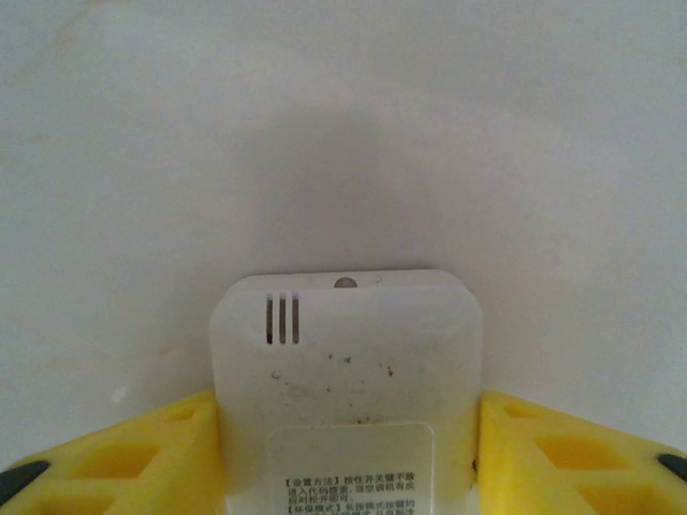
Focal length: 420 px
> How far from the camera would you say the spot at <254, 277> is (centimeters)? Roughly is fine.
9 cm
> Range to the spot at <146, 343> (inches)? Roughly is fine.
4 in
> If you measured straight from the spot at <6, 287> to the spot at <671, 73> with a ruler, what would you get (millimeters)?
149 mm
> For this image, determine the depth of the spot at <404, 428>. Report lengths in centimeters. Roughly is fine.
8 cm
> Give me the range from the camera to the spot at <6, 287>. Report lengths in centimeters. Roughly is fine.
9 cm
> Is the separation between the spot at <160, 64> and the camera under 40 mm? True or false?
false
